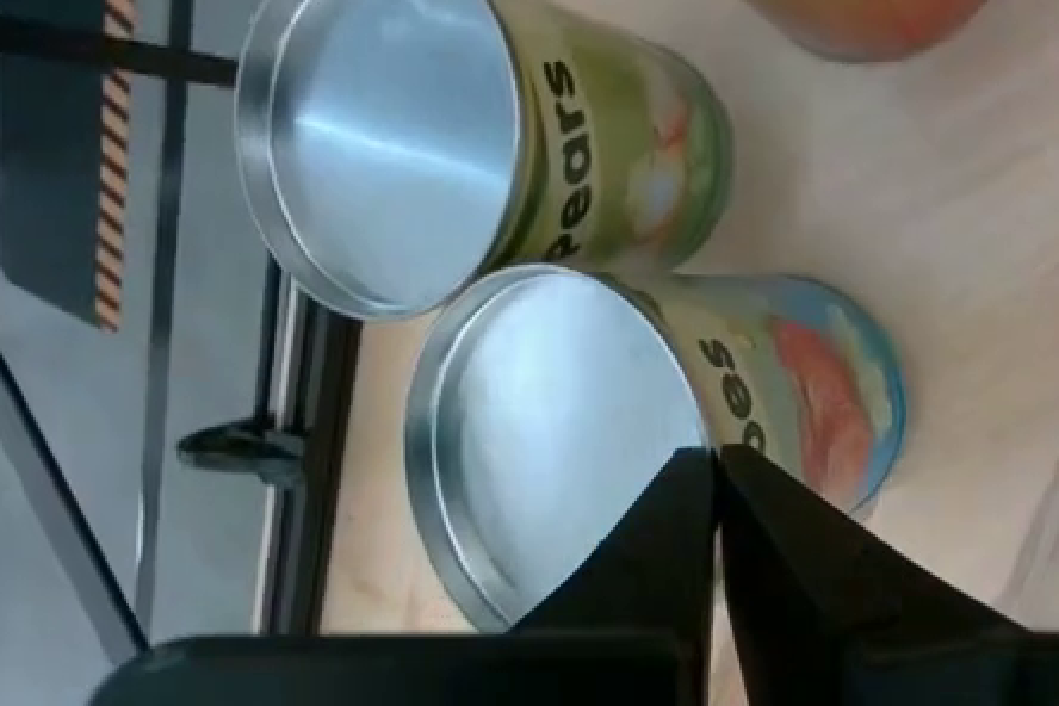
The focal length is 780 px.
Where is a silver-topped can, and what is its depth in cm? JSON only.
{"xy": [552, 158], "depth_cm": 14.2}
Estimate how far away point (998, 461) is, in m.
0.235
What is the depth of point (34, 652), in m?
2.063
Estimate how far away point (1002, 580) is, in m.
0.240
